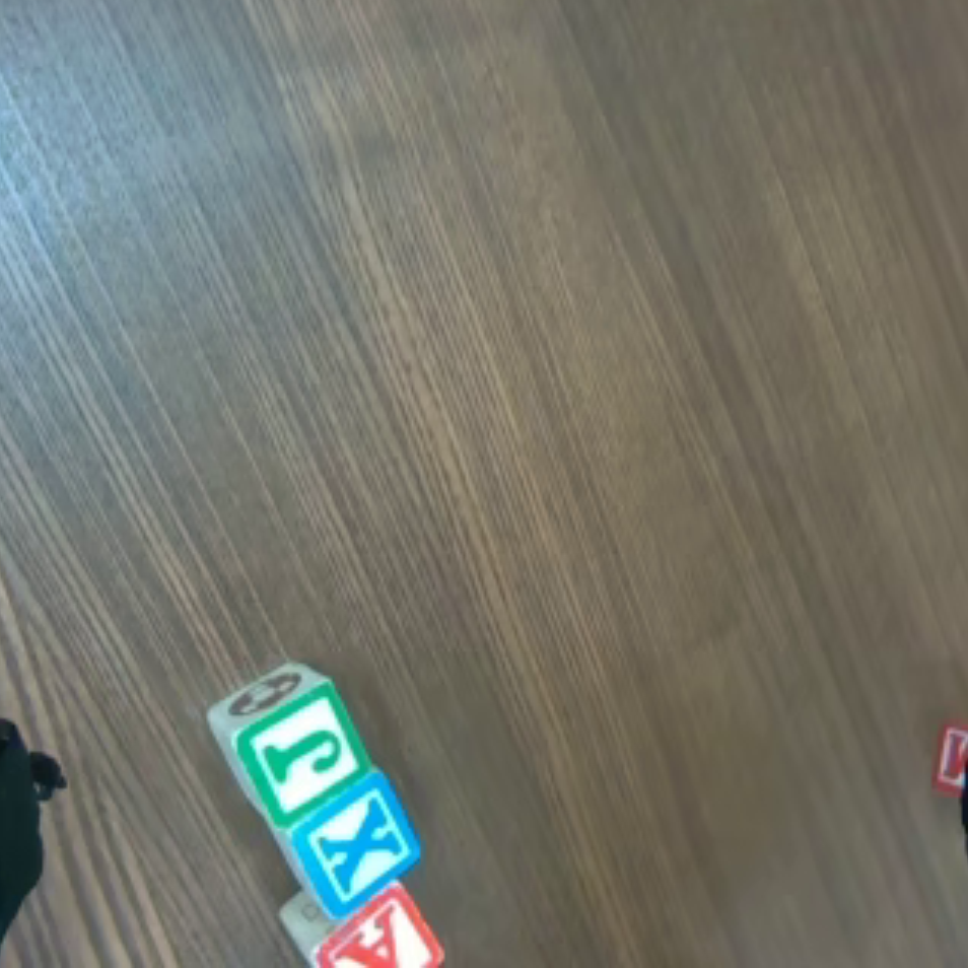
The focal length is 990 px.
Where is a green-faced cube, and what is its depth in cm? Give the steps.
Location: (284, 729)
Edge pixels: (255, 680), (325, 802)
Size in the image = sqrt((325 - 255)**2 + (802 - 680)**2) = 141 px
True size ~ 3.8 cm
Distance from the camera = focal length * true size / size in the image = 990 * 3.8 / 141 = 26.7 cm
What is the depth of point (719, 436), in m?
0.376
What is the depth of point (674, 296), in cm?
36.9
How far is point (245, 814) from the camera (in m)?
0.281
